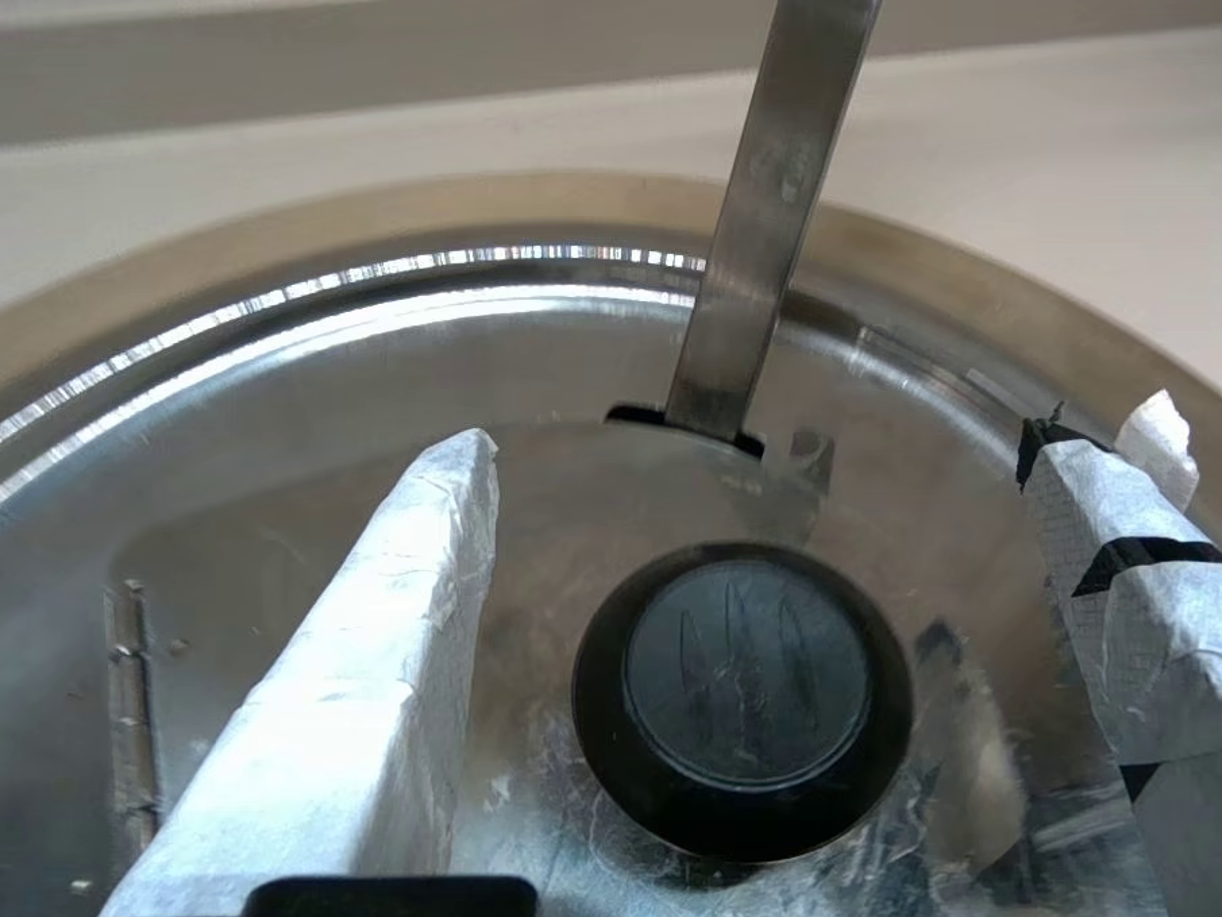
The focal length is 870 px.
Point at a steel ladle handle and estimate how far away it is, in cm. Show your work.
Position in the image: (773, 201)
Endpoints: (724, 196), (809, 223)
Span in pixels = √((809 - 724)² + (223 - 196)²) = 89 px
Actual span ≈ 1.5 cm
Depth = focal length · actual span / span in pixels = 870 · 1.5 / 89 = 14.7 cm
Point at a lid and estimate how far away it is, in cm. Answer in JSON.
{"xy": [273, 390], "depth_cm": 16.7}
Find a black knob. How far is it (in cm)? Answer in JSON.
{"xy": [746, 696], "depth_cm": 10.6}
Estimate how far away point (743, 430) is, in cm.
16.4
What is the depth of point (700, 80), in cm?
23.9
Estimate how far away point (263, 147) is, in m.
0.217
